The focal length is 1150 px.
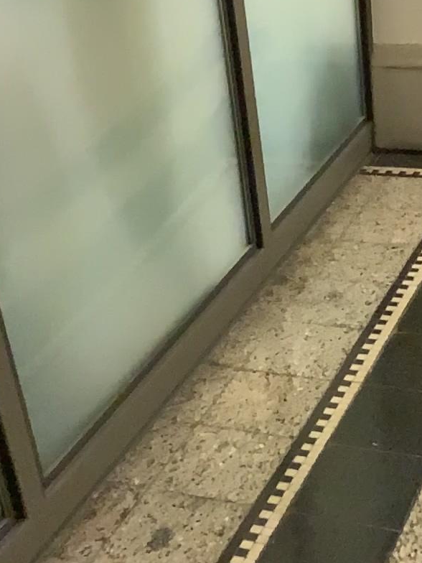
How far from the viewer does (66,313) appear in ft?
6.44

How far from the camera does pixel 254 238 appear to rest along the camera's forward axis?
8.83 feet

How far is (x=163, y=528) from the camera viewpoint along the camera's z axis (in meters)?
1.93

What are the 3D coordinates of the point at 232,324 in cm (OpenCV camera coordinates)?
(5, 9, 250)

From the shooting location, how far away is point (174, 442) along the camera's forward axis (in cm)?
214

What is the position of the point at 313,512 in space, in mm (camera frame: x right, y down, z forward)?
(173, 389, 1910)

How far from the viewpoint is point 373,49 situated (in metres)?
3.21

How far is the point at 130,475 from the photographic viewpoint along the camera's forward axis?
2078 mm

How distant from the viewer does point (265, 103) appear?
2644mm

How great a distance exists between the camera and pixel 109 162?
6.72 feet

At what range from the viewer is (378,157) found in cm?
325
